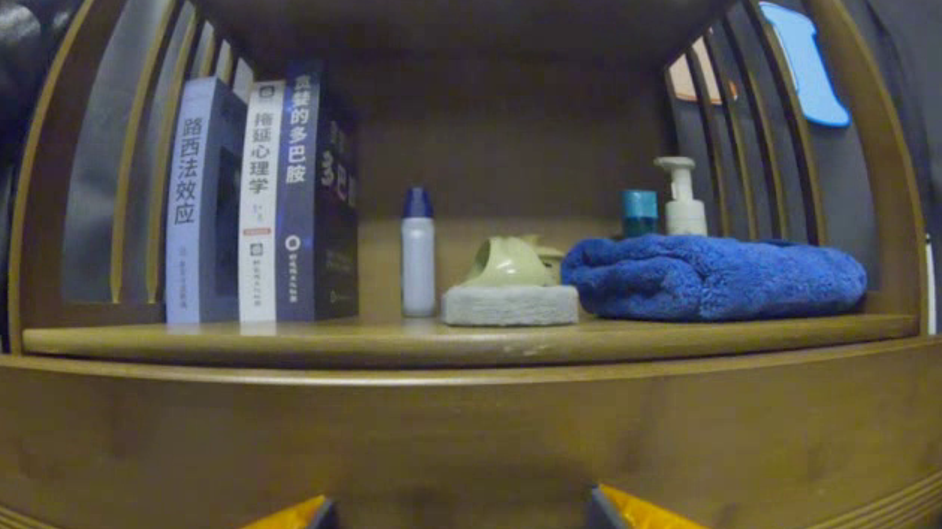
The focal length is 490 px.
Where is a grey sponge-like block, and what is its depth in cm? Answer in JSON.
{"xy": [518, 304], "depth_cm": 26.6}
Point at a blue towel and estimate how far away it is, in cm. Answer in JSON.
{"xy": [651, 278], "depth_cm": 27.0}
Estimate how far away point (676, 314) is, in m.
0.257
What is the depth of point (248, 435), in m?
0.155
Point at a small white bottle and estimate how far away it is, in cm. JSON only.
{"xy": [419, 214], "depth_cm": 47.6}
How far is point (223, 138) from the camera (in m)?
0.381
